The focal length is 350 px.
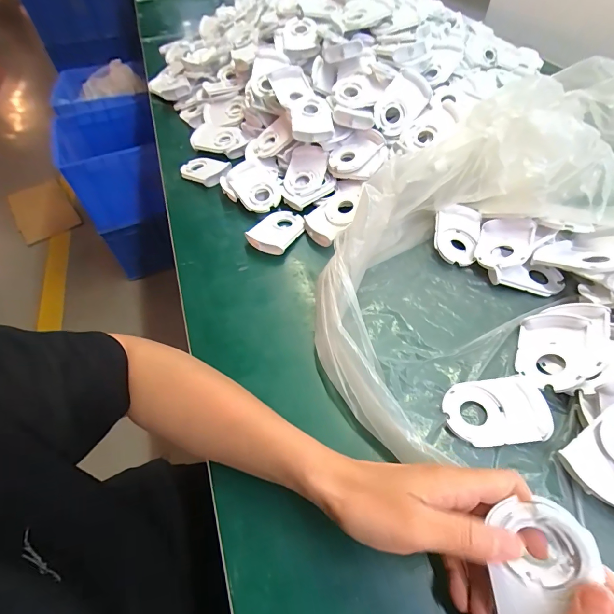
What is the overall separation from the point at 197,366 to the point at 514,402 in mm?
284

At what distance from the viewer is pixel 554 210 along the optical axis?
1.289 feet

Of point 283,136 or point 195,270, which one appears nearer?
point 195,270

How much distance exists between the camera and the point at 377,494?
0.214 metres

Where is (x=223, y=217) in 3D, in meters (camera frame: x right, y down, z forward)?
(-0.118, -0.127, 0.494)

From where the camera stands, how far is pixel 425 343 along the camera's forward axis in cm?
36.4

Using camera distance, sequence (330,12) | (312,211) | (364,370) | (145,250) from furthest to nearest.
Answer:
1. (145,250)
2. (330,12)
3. (312,211)
4. (364,370)

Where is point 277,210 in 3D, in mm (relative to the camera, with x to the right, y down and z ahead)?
(-41, -135, 487)

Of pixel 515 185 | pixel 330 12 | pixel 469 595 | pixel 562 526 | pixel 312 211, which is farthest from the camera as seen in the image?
pixel 330 12

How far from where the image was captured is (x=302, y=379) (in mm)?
351

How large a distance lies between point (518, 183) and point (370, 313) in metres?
0.217

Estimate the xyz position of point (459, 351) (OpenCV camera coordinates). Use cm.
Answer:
(15.5, 4.5, 35.6)

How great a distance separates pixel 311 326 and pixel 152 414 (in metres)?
0.179

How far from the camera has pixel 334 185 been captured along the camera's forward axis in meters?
0.502

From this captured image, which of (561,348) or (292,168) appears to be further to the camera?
(292,168)

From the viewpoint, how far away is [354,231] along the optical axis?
383 millimetres

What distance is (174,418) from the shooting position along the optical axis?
0.910ft

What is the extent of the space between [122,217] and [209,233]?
1.013 meters

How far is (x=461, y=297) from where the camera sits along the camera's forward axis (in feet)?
1.321

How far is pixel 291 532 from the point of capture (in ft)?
0.880

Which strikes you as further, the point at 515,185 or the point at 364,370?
the point at 515,185

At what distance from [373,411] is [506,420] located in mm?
119

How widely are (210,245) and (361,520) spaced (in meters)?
0.353
